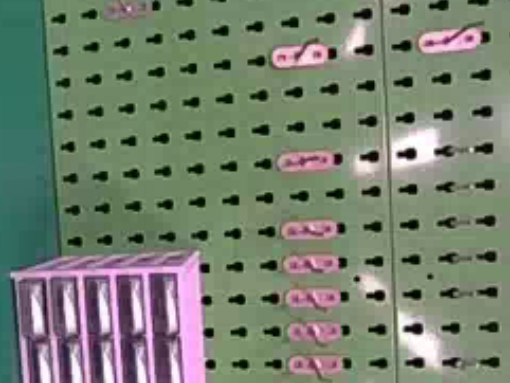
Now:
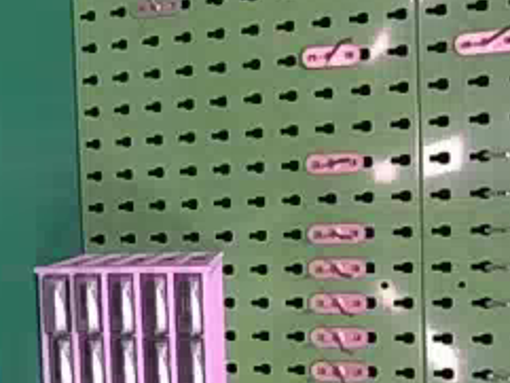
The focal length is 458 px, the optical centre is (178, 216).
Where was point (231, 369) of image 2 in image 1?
[210, 365]
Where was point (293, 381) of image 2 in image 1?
[270, 376]
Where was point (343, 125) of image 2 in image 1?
[314, 124]
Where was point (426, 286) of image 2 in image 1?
[396, 279]
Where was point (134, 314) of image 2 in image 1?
[111, 315]
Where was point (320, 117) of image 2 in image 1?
[291, 116]
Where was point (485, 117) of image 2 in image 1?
[449, 113]
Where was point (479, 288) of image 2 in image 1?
[446, 279]
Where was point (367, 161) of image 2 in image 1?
[337, 159]
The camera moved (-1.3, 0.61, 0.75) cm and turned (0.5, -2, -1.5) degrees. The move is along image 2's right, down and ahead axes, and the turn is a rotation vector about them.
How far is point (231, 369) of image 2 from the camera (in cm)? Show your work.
Match in image 1: (210, 365)
Lens distortion: small
Corrected for the turn = (210, 365) rotated by (-0.5, 2, 1.5) degrees = (222, 371)
Disparity in x = 222 - 231 = -9 px, too small to triangulate
Depth by eye ≈ 70.4 cm
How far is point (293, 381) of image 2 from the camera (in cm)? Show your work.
Match in image 1: (270, 376)
Lens distortion: small
Corrected for the turn = (270, 376) rotated by (-0.5, 2, 1.5) degrees = (283, 384)
Disparity in x = 283 - 293 = -10 px
Pixels from centre = 283 - 178 = 105 px
Depth = (focal length · move right - pixels from centre · move ahead) / disparity = (458 · (-1.3) - 105 · 0.75) / (-10) = (-595.4 - 78.75) / (-10) = -674.15 / (-10) = 67.4 cm
